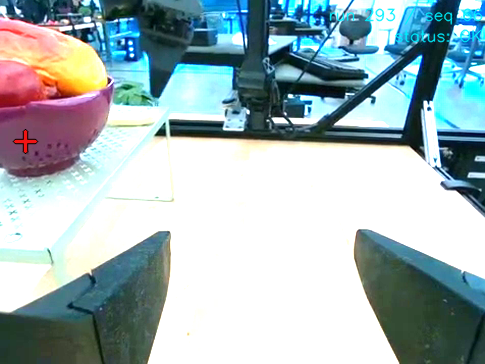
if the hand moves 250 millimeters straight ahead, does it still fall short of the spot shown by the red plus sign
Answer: no
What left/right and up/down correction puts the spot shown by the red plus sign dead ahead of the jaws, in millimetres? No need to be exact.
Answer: 157 millimeters to the left, then 4 millimeters up
